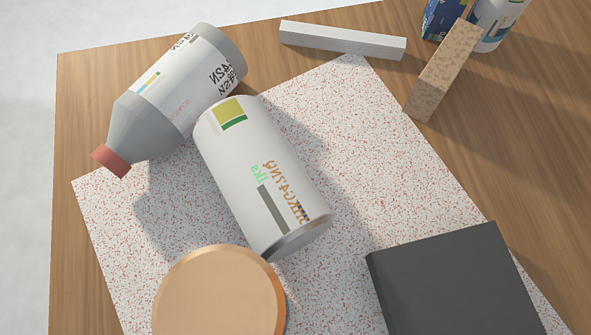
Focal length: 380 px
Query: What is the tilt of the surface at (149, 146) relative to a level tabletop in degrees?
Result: 68
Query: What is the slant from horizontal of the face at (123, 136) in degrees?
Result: 34
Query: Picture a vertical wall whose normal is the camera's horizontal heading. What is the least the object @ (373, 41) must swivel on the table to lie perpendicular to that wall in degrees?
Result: 79
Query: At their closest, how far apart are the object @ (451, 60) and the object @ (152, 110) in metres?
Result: 0.15
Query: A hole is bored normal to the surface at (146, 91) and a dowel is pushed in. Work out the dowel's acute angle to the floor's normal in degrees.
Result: 4
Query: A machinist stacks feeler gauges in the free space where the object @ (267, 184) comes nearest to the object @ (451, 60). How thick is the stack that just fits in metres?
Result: 0.12
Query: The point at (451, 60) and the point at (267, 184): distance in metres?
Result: 0.19
